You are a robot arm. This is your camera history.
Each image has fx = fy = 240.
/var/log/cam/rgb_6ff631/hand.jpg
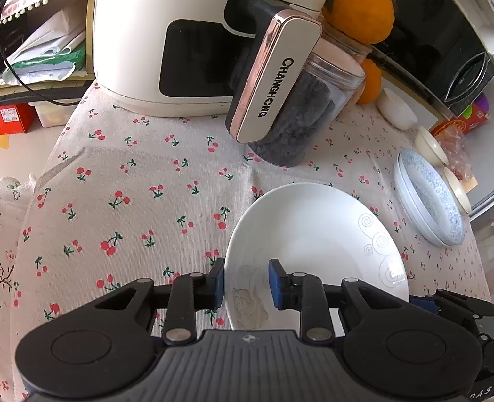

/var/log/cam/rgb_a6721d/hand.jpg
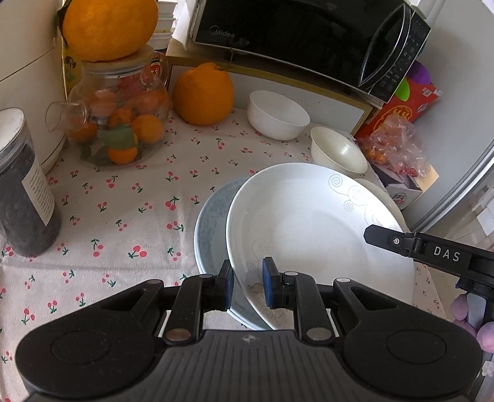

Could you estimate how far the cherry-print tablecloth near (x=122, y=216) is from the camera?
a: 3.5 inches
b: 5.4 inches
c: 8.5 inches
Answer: c
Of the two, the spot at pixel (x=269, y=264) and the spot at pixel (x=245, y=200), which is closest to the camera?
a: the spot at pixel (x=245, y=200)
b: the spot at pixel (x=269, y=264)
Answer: b
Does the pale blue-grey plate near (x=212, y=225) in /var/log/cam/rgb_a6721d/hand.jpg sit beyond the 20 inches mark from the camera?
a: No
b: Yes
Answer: a
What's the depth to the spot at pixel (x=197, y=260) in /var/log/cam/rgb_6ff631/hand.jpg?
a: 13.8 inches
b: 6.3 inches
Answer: b
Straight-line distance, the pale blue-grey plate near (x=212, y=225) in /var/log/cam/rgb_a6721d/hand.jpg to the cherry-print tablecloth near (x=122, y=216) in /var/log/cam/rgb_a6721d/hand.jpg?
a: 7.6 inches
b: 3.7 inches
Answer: b
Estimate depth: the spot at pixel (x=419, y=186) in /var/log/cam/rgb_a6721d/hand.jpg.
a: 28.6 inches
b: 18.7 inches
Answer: a
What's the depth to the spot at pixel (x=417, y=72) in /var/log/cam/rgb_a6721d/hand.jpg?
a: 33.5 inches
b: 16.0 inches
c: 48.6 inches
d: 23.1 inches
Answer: b
